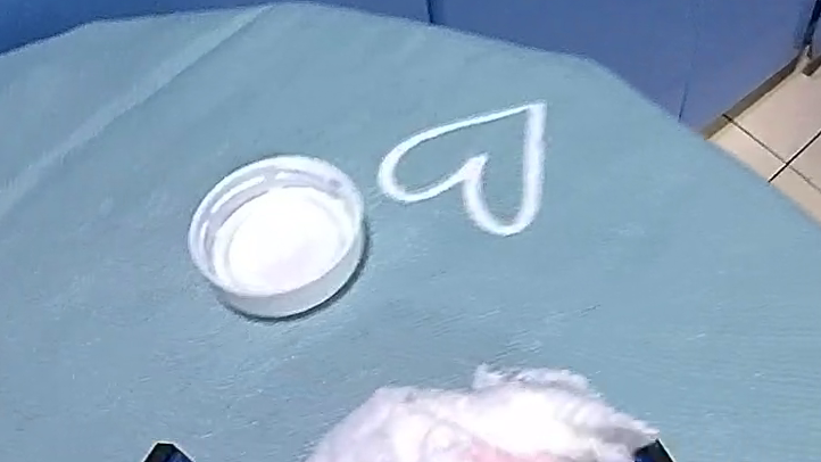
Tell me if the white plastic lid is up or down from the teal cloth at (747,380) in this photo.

up

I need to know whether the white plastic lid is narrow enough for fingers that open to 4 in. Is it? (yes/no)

yes

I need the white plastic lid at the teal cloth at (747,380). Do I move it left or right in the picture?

right

